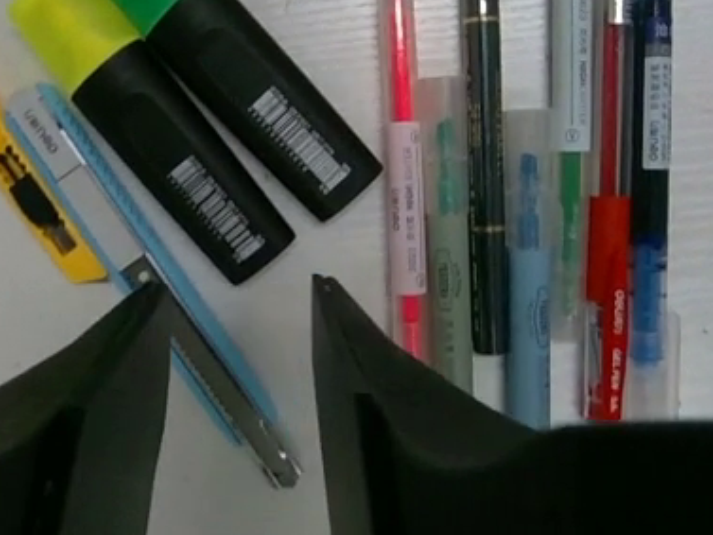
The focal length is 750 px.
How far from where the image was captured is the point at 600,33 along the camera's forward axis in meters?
0.20

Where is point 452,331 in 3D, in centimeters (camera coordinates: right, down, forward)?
(2.6, 1.8, 21.7)

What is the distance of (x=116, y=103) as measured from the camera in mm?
200

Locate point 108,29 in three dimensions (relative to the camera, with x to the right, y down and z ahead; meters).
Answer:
(-0.069, -0.067, 0.198)

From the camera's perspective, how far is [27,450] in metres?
0.07

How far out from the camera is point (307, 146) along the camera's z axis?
0.667ft

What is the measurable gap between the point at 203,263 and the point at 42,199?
0.170 ft

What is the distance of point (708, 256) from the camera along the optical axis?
21.9cm

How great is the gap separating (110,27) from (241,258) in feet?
0.24

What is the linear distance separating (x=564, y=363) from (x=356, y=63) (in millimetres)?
103

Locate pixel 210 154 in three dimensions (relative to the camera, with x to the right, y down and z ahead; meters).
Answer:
(-0.041, -0.032, 0.205)

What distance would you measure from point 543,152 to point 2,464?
0.18 metres

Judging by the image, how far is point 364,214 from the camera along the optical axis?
21.9 cm

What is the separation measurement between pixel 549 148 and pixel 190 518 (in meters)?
0.15

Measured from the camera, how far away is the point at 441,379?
97 millimetres

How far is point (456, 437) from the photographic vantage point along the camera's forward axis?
7.6cm

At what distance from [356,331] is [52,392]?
0.04 meters

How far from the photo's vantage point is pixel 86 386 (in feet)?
0.29
